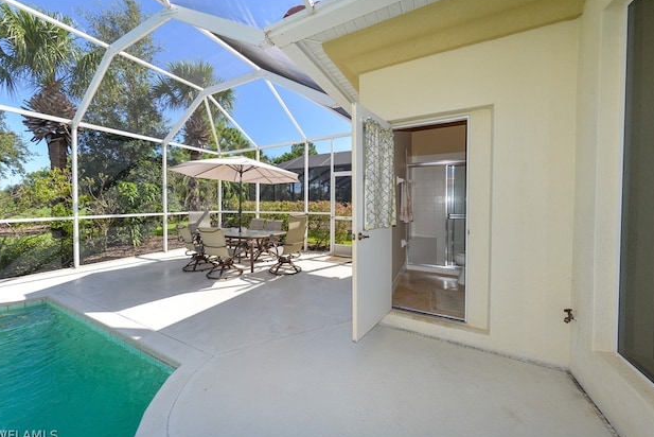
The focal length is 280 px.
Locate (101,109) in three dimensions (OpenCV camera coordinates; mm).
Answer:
(-5441, -2612, 6632)

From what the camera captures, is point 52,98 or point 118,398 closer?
point 118,398

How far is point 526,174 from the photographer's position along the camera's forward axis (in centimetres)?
265

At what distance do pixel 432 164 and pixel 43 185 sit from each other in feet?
28.0

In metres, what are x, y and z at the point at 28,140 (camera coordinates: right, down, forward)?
(-6.41, -1.67, 5.87)

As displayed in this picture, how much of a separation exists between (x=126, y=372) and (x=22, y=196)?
551 cm

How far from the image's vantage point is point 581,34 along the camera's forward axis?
2392 millimetres

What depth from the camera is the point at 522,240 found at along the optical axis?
8.81ft

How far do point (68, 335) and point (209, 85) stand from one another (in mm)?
6080

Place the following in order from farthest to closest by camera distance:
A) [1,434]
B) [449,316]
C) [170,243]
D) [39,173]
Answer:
[170,243] → [39,173] → [449,316] → [1,434]

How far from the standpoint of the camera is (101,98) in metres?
6.55

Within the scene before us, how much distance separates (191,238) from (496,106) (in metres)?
5.96

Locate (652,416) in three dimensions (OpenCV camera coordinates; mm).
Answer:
(1710, 1041, 1497)

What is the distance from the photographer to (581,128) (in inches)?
92.0

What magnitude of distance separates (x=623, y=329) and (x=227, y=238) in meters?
6.27

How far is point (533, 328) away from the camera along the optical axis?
2.65 m

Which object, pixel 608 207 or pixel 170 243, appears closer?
pixel 608 207

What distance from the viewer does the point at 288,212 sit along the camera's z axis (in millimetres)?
8785

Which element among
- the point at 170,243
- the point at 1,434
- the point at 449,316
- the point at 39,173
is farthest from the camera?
the point at 170,243

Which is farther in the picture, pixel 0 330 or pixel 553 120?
pixel 0 330

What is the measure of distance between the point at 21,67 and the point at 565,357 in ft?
31.8

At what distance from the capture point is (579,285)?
2.36 metres

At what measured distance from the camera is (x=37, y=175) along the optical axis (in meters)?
5.89
